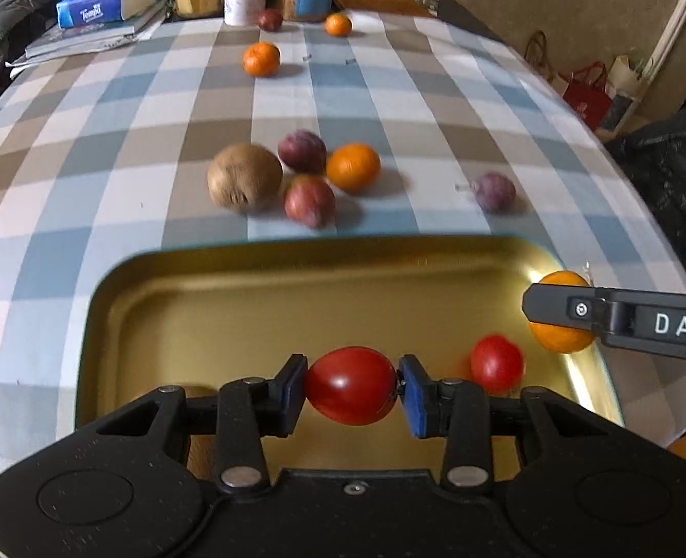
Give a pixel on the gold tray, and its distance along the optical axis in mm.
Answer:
(199, 298), 225 mm

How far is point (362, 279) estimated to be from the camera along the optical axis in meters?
0.248

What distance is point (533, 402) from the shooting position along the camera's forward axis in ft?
0.284

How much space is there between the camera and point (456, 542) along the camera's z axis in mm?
44

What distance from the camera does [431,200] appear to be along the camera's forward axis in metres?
0.304

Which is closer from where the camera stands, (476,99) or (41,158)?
(41,158)

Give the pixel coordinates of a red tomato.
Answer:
(351,385)

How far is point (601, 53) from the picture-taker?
61.47 inches

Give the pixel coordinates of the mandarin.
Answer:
(561, 338)

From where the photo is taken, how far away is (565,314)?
14.7cm

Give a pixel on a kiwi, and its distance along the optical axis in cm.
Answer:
(245,176), 23.8 cm

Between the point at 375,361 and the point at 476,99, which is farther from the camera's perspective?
the point at 476,99

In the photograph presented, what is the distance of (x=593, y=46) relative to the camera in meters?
1.527

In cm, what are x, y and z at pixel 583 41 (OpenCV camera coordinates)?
(132.4, -131.9, 151.1)

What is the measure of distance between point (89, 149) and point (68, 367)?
220 mm

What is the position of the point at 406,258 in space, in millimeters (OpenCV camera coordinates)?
(42, -14, 251)

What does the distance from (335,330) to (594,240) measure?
0.880 feet

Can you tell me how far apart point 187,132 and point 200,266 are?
0.172 metres

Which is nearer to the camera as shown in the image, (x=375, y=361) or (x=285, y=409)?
(x=285, y=409)

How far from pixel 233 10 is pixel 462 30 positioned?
418 mm

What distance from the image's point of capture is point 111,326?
20.1 centimetres
